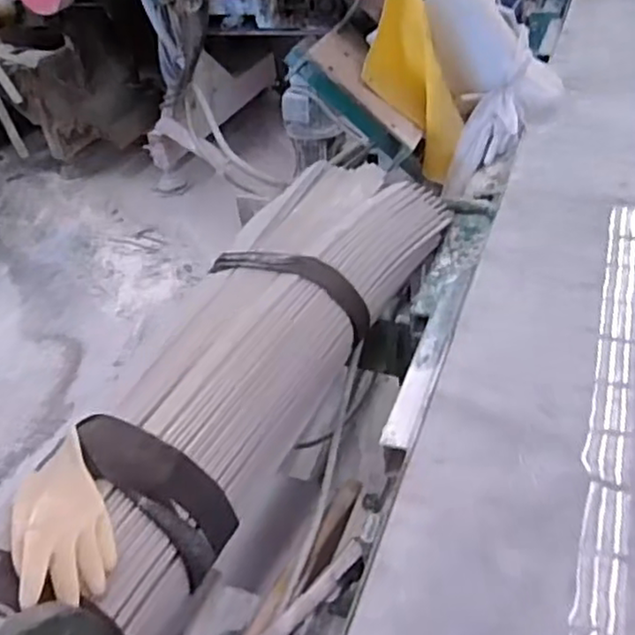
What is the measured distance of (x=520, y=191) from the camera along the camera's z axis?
1.237m

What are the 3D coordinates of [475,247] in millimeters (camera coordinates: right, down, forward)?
(288, -129, 1216)

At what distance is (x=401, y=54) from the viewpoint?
4.496ft

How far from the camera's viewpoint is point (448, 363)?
2.992 ft

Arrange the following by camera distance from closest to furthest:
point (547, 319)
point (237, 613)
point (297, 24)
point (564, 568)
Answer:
point (564, 568) → point (547, 319) → point (237, 613) → point (297, 24)

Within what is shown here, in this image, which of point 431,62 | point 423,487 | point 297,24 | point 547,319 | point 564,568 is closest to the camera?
point 564,568

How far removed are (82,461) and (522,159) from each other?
0.947 m

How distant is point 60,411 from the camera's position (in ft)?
6.740

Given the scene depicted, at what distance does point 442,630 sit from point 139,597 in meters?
0.397

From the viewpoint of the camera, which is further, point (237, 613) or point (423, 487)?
point (237, 613)

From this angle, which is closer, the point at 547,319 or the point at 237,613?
the point at 547,319

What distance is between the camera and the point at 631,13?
76.15 inches

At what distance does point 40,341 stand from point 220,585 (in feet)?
5.089

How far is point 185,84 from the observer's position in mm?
2741

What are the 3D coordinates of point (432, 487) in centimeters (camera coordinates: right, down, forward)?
(12.5, 17.6, 75.3)

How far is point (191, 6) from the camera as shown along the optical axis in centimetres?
258.6

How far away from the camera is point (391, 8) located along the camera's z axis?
4.379 ft

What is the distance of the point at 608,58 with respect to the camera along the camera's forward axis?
1766 mm

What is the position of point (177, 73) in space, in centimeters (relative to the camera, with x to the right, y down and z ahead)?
(-57.4, -100.8, 273.8)

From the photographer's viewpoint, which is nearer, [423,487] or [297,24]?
[423,487]

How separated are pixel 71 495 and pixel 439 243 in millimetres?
733

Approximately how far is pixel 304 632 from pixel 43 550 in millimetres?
339

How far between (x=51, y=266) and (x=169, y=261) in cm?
44.3
